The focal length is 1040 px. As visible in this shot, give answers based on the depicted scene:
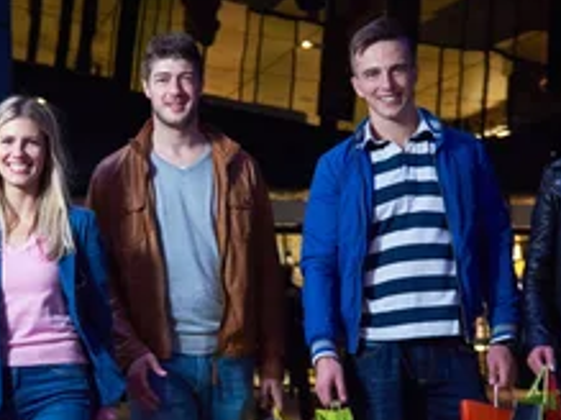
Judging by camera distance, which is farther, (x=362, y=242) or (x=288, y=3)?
(x=288, y=3)

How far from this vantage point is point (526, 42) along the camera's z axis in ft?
62.1

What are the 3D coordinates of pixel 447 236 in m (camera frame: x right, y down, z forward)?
(0.52, 0.09, 3.32)

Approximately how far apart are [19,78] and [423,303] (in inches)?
583

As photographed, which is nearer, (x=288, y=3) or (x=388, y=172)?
(x=388, y=172)

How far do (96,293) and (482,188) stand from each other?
1276mm

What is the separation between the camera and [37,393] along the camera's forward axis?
2972mm

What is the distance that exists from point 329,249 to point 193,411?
68 centimetres

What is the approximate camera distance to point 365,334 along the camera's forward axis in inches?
129

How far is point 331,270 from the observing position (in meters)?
3.35

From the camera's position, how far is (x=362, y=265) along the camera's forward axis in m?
3.29

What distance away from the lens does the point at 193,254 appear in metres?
3.36

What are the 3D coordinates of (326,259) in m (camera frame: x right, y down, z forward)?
(0.15, 0.16, 3.35)

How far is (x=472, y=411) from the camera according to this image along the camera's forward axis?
2.96 m

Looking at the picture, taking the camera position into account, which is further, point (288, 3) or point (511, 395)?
point (288, 3)

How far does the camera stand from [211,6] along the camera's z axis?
1656cm

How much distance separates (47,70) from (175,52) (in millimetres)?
14179

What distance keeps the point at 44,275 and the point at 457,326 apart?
127cm

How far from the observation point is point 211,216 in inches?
134

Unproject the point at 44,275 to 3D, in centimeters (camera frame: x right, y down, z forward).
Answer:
(-70, 19, 302)

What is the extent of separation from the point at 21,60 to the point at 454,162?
14393mm
